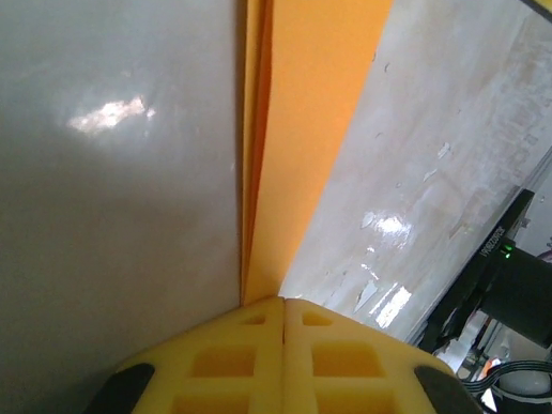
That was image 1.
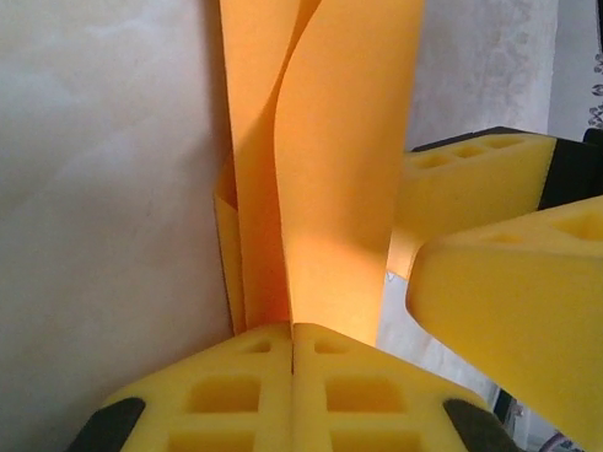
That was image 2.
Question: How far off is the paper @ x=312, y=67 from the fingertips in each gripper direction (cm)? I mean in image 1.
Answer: 0.5 cm right, 5.7 cm up, 0.2 cm back

